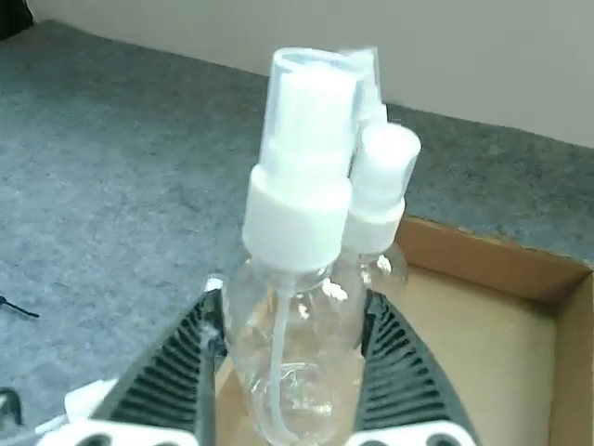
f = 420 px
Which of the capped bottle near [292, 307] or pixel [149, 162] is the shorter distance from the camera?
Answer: the capped bottle near [292, 307]
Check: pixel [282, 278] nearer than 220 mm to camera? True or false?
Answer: true
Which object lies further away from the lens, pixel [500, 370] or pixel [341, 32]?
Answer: pixel [341, 32]
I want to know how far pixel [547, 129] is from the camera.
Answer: 345 mm
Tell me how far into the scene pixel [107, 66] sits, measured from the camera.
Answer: 475 mm
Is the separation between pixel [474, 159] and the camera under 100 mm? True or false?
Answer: false
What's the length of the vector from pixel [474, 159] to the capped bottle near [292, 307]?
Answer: 284 mm
